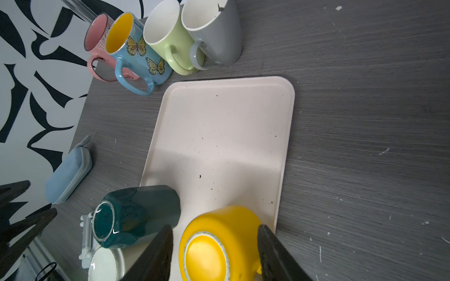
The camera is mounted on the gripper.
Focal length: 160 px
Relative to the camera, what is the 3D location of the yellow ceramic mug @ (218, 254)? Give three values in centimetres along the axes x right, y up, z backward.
(0.3, -9.8, -14.7)
